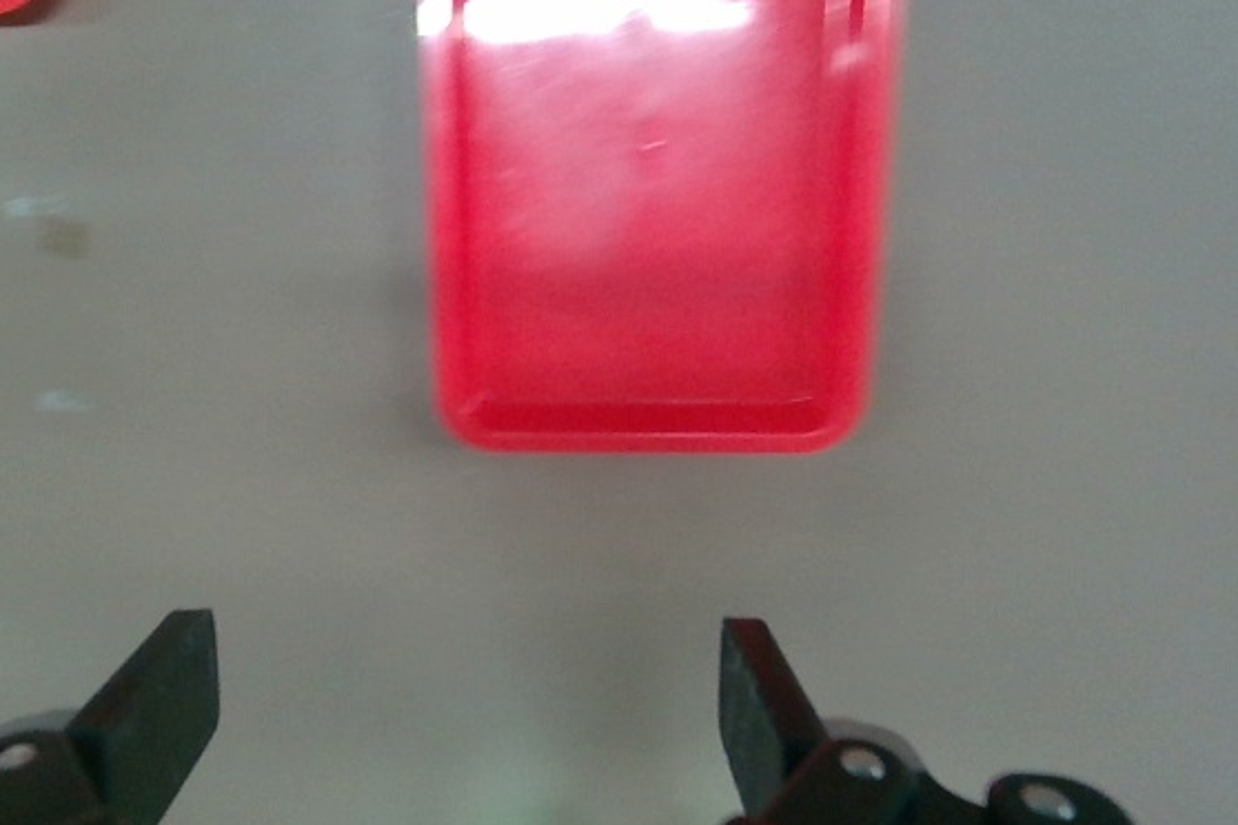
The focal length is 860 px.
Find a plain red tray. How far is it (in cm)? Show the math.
Location: (664, 52)
Opposite edges: (429, 163), (886, 163)
Span in the image = 886 - 429 = 457 px
Actual span ≈ 26.2 cm
Distance = focal length * actual span / span in the image = 860 * 26.2 / 457 = 49.3 cm
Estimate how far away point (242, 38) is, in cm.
51.8
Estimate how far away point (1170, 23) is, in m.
0.494
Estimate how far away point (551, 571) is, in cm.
59.4
